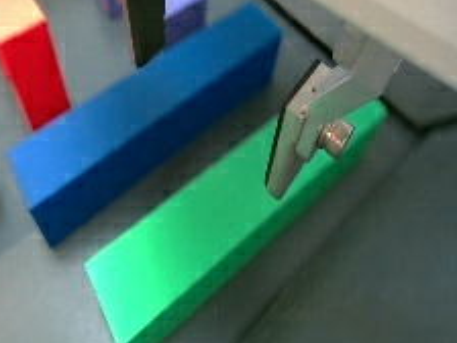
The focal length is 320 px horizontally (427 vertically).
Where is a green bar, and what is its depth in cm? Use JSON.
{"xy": [156, 274], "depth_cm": 15.7}
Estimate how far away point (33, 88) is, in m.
0.212
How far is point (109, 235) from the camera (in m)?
0.206
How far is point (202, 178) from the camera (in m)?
0.183
